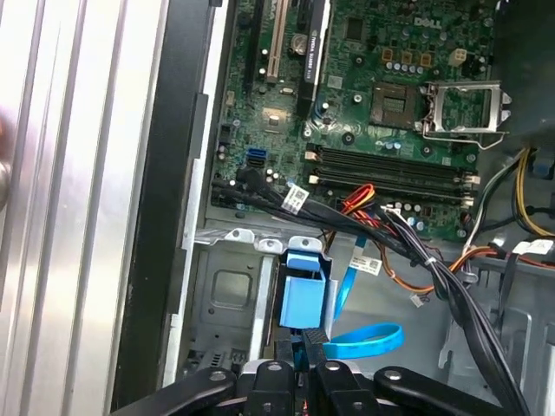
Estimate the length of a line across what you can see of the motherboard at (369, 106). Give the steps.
Physical span ≈ 24.1 cm
Edges: (226, 84), (486, 124)
Span in pixels = sqrt((486 - 226)^2 + (124 - 84)^2) = 263 px
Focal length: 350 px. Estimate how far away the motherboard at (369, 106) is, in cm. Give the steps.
Distance = focal length * physical span / span in pixels = 350 * 24.1 / 263 = 32.1 cm
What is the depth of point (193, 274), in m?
0.32
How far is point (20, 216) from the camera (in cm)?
33.4
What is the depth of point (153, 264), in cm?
16.1
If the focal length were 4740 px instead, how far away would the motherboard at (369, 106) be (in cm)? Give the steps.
Distance = focal length * physical span / span in pixels = 4740 * 24.1 / 263 = 434.3 cm
